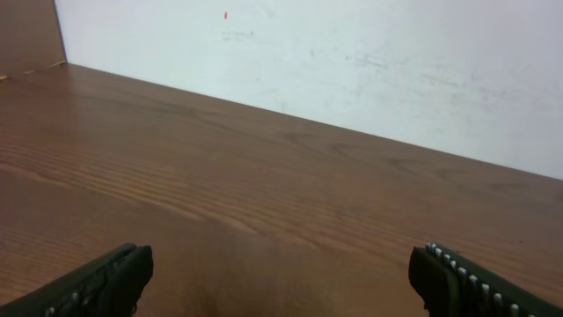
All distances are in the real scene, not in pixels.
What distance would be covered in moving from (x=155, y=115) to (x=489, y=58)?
1.963 ft

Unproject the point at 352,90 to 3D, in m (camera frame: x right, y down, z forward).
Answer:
(0.133, -0.134, 0.560)

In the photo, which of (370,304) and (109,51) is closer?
(370,304)

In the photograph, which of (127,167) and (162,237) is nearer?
(162,237)

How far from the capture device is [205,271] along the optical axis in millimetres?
267

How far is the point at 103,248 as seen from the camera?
0.871 feet

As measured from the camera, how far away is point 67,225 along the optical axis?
0.28m

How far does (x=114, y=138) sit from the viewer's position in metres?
0.42

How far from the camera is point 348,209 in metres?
0.38

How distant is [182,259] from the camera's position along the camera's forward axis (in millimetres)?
274

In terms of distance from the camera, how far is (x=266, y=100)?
0.59 m

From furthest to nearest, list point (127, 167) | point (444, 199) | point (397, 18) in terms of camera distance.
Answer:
point (397, 18), point (444, 199), point (127, 167)

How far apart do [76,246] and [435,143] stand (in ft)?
2.02

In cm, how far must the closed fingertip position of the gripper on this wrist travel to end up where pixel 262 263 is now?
20.6

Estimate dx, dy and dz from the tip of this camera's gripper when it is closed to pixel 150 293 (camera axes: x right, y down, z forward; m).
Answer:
(-0.112, 0.080, 0.144)

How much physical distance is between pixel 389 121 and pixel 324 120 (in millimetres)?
132

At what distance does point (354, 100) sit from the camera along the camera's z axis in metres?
0.57

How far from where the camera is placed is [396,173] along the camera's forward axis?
19.31 inches

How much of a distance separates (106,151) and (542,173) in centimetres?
81.6

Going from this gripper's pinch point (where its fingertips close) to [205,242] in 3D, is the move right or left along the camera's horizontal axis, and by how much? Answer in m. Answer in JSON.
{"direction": "left", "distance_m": 0.081}

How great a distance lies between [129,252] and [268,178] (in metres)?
0.32

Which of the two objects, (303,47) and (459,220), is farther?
(303,47)

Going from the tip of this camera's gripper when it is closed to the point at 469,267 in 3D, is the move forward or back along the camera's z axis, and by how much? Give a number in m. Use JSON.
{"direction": "back", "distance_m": 0.020}

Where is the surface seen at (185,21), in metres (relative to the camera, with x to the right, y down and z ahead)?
(-0.188, -0.259, 0.537)

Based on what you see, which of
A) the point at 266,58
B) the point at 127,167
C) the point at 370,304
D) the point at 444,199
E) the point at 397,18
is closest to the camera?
the point at 370,304

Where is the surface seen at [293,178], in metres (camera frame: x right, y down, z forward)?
(0.013, 0.028, 0.418)

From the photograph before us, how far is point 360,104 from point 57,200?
50.2 centimetres
